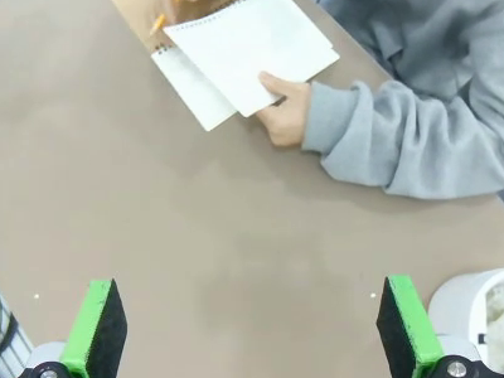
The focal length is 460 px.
Operator: teleop here, will the paper seen at (211, 107) fit between the pads at 3 centimetres open?
Robot: No
Operator: depth from camera for the paper seen at (211, 107)
I need it in cm.
Robot: 58
